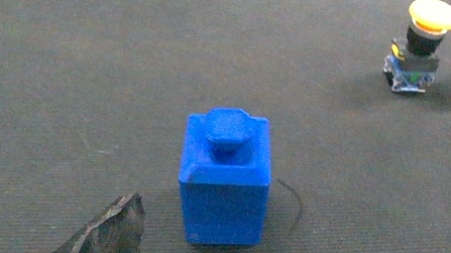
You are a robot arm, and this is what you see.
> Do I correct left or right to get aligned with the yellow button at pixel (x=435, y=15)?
right
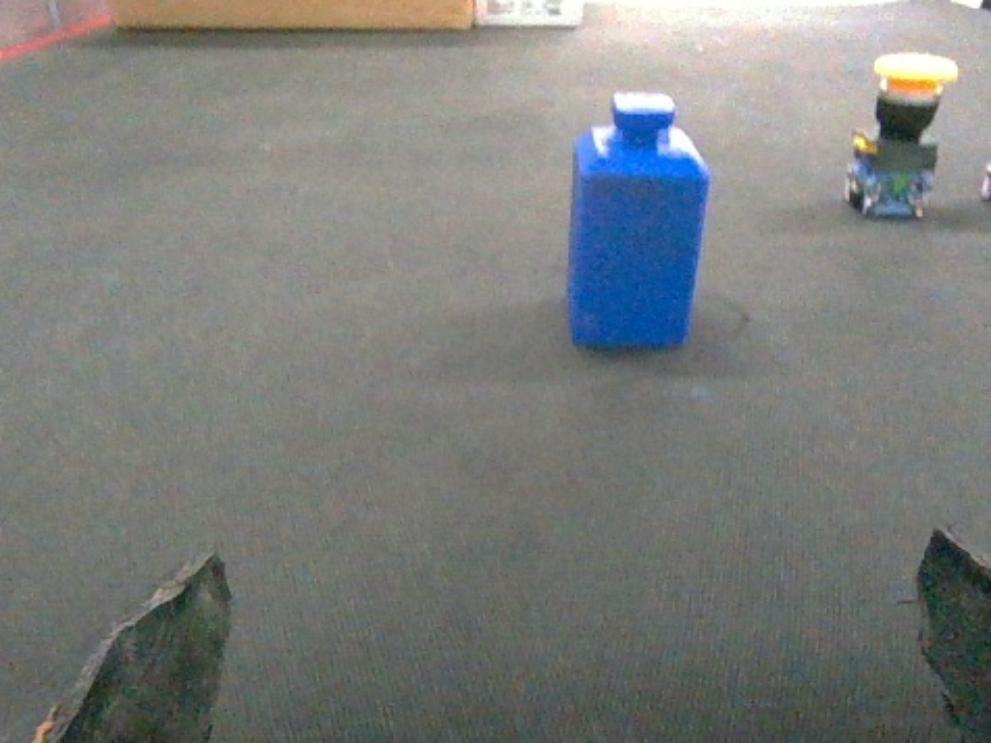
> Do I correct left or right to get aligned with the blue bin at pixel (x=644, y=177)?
right
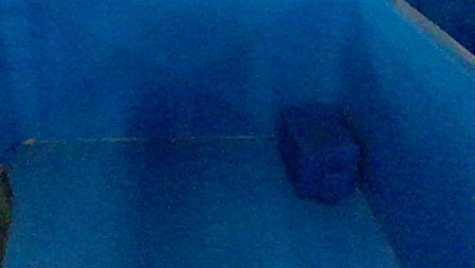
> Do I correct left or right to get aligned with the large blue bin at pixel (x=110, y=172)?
left
